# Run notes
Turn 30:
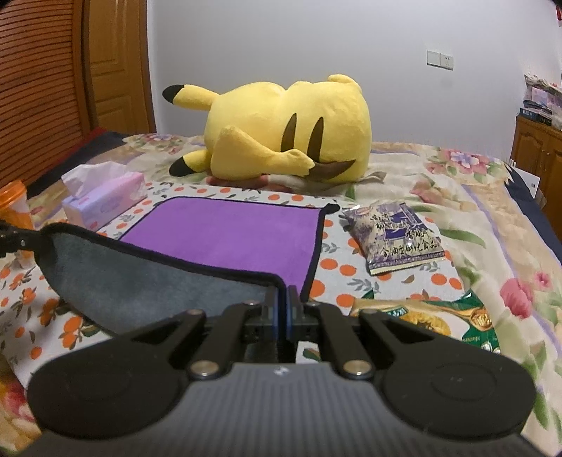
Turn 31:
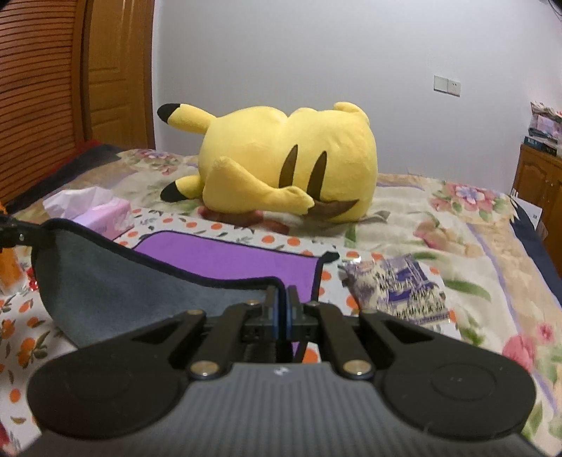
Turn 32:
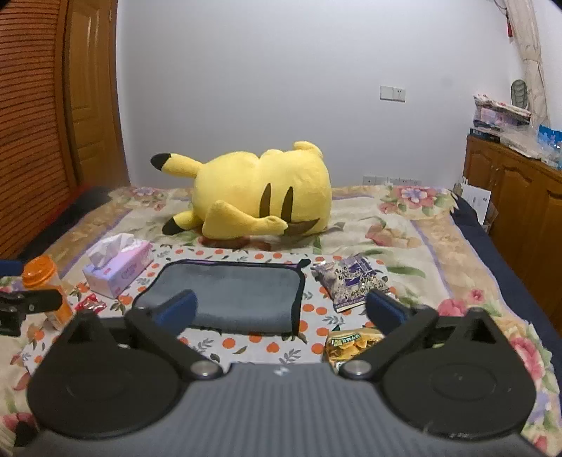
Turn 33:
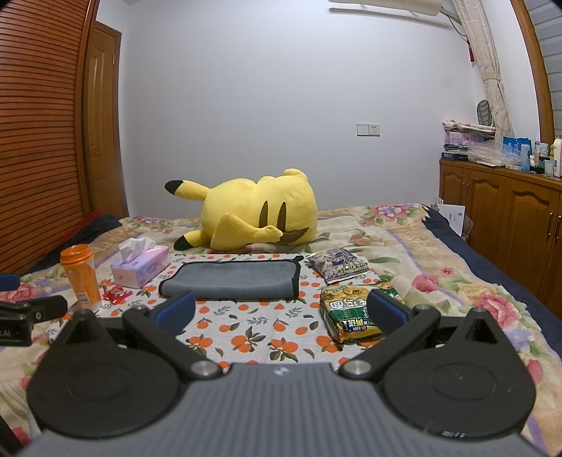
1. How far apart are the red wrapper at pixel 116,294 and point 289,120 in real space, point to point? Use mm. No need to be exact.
1621 mm
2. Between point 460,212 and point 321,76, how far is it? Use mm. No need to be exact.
1372 mm
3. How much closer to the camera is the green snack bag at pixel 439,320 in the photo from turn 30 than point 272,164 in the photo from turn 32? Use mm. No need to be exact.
498 mm
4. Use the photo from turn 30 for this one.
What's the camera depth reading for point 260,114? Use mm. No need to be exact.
512 mm
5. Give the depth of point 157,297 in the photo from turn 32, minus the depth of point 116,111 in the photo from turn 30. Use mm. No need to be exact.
-929 mm
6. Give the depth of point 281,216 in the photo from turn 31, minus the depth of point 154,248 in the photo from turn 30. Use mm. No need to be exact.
208 mm
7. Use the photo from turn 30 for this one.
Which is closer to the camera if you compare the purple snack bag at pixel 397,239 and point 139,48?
the purple snack bag at pixel 397,239
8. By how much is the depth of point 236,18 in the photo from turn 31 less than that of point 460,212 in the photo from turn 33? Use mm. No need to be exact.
218 mm
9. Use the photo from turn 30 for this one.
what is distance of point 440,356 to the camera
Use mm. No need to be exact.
53 mm
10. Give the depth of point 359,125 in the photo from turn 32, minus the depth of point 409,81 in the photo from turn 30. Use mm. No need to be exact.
334 mm
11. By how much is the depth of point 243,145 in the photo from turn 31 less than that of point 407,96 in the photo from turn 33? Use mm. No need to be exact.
1137 mm
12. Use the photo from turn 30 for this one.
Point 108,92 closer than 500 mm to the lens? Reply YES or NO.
NO
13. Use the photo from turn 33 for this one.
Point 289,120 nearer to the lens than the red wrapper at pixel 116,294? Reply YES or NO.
NO
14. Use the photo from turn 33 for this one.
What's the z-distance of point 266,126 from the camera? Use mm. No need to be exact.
1779 mm
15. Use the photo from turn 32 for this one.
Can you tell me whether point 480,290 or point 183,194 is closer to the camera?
point 480,290
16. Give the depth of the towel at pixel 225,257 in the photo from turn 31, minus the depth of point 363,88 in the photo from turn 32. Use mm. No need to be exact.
-1046 mm
